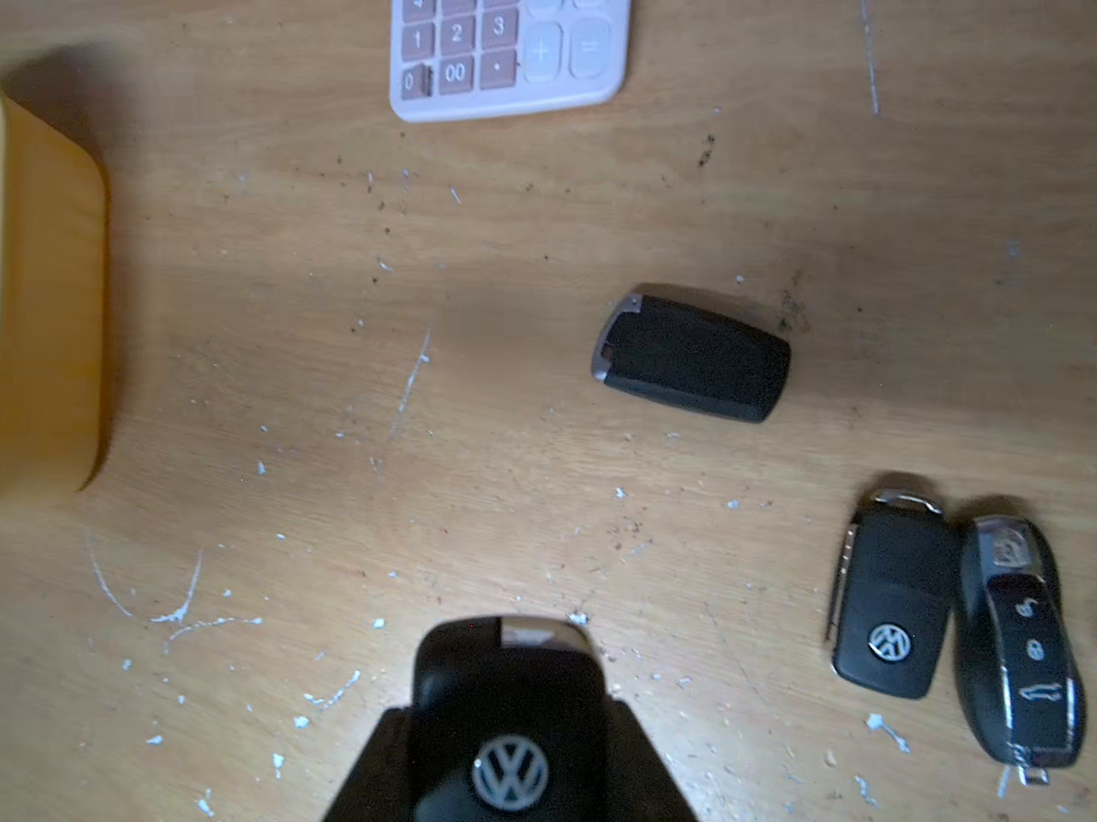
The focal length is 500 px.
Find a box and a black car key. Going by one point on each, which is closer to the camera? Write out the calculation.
Box: at (48, 312), depth ≈ 28.3 cm
Black car key: at (509, 767), depth ≈ 7.4 cm
Compare the depths: 7.4 < 28.3
Closer to the camera: black car key
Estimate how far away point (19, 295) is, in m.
0.27
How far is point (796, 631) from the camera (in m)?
0.20
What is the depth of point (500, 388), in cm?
24.8
